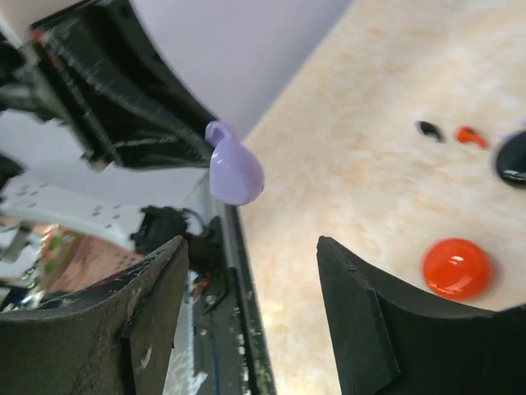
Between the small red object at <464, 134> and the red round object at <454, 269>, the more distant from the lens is the small red object.
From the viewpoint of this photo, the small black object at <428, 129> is 33.2 centimeters away.
